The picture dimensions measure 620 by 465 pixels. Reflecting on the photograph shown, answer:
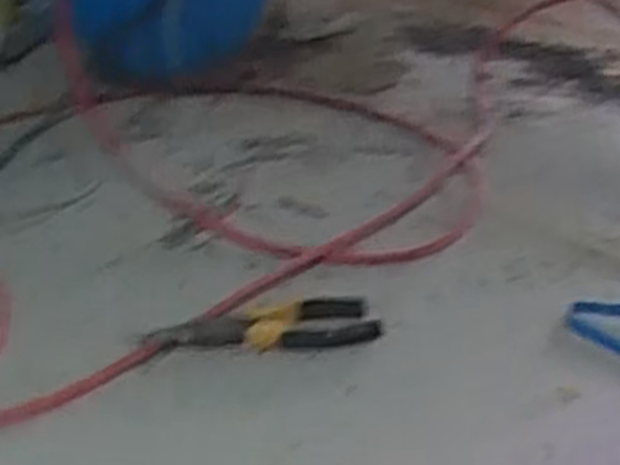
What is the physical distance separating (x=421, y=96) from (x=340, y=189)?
0.323 m

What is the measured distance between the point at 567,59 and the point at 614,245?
569 mm

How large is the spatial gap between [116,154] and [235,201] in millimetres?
151

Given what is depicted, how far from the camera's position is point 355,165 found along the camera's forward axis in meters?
1.037

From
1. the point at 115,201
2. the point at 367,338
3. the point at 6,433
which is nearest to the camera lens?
the point at 6,433

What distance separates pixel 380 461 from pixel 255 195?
1.246 ft

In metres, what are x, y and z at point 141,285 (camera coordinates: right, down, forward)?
(-0.146, 0.046, 0.821)

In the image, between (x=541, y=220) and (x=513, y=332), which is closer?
(x=513, y=332)

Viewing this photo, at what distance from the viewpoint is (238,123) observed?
109.1 cm

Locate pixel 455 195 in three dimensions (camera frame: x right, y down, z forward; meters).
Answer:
(0.152, -0.038, 0.992)

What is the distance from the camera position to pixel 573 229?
94.9cm

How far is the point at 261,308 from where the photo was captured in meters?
0.758

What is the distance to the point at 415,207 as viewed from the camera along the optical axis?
96.2 centimetres

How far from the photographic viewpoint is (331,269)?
0.827 metres

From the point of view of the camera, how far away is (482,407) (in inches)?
27.63

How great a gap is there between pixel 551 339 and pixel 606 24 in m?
0.930

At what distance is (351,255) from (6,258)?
0.299 metres

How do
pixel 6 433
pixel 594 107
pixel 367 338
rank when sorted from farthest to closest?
pixel 594 107 > pixel 367 338 > pixel 6 433

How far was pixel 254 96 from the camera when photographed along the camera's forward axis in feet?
3.873

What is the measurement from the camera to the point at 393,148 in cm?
108.7

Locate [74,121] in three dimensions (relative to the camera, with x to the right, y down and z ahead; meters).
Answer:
(-0.262, -0.124, 1.051)

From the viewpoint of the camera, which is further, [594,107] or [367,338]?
[594,107]
